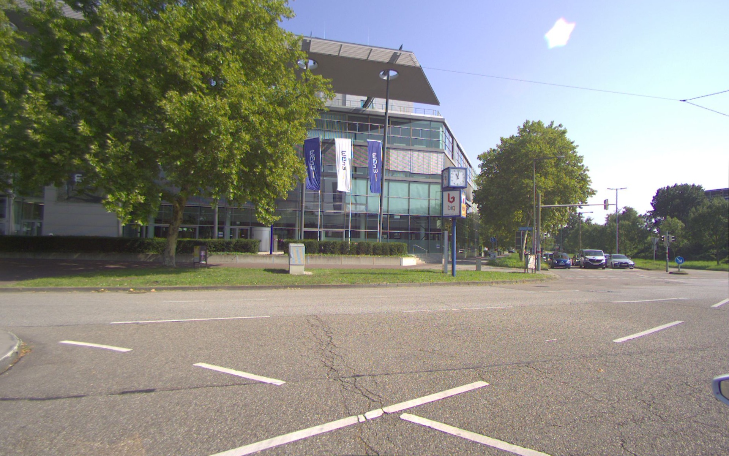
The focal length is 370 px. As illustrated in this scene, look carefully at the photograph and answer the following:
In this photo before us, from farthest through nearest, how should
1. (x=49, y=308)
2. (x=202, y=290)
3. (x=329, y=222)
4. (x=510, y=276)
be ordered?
(x=329, y=222)
(x=510, y=276)
(x=202, y=290)
(x=49, y=308)

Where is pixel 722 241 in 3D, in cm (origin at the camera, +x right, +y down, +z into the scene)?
(5493, 162, 5779)

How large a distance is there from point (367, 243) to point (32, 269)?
20.8m

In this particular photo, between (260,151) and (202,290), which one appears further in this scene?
(260,151)

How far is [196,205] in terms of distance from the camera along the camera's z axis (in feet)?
129

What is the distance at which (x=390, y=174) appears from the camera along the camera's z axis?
4420 cm

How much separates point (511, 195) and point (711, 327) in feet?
116

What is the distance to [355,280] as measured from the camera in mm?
14774

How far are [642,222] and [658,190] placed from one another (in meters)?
9.42

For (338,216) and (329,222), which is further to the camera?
(329,222)

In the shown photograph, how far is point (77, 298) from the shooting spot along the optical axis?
10050 millimetres

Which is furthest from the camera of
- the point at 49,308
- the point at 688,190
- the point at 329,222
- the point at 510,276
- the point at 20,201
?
the point at 688,190

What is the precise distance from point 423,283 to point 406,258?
16.7m

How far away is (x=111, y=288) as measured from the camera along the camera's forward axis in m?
12.4

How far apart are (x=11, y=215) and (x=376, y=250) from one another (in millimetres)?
30009

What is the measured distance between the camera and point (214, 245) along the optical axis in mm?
27987

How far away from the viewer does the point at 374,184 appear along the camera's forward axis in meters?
32.8

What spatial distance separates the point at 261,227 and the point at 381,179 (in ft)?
44.8

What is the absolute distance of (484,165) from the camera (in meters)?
43.6

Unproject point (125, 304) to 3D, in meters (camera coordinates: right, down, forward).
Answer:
(-6.01, 1.76, 9.31)

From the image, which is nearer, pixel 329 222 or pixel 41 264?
pixel 41 264

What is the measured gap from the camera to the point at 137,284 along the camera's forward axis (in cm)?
1286

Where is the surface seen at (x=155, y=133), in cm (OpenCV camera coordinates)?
(-842, -372, 1485)
